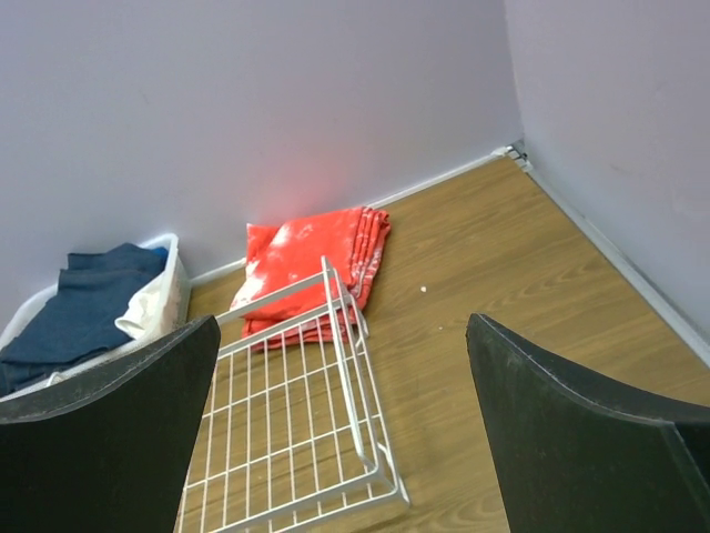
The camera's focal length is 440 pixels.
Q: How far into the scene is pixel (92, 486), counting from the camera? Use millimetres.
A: 80
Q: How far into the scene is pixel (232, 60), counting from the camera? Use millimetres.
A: 624
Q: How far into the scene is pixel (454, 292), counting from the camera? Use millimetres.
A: 592
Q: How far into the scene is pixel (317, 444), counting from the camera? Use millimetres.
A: 511
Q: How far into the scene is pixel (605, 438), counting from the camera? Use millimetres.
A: 66
